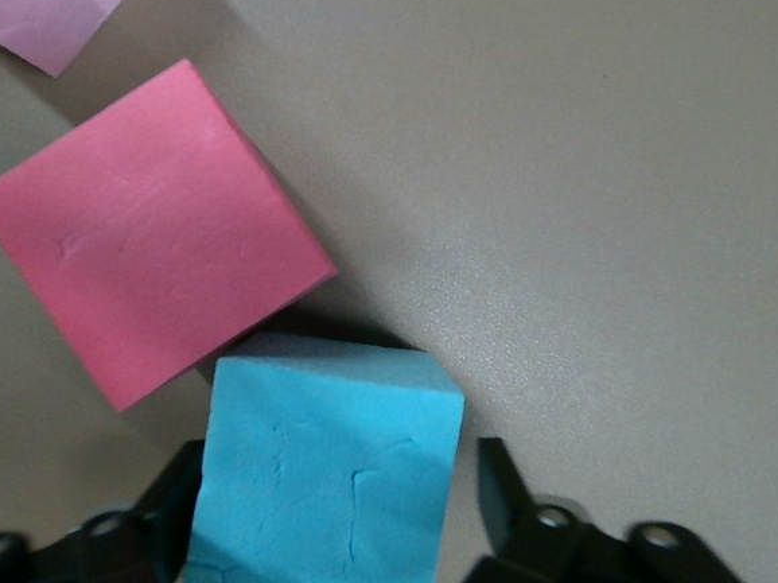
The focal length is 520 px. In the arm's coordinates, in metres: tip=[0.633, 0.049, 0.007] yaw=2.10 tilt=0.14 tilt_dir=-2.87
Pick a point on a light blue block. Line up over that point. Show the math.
Light blue block: pixel (333, 435)
Where the gripper would land: (345, 451)
Error right in the image ≈ -0.001 m
Error up in the image ≈ 0.019 m
Image right, in the arm's axes = (cos(yaw), sin(yaw)) = (cos(2.10), sin(2.10)) = (-0.505, 0.863)
Image up, in the arm's axes = (-sin(yaw), cos(yaw)) = (-0.863, -0.505)
Move = error right × image right + error up × image up = -0.001 × (-0.505, 0.863) + 0.019 × (-0.863, -0.505) = (-0.016, -0.010) m
Goal = tip + move = (0.633, 0.049) + (-0.016, -0.010) = (0.617, 0.039) m
Length of the move = √((-0.016)² + (-0.010)²) = 0.019 m
Lined up already (within 0.02 m)? 0.019 < 0.02, so yes
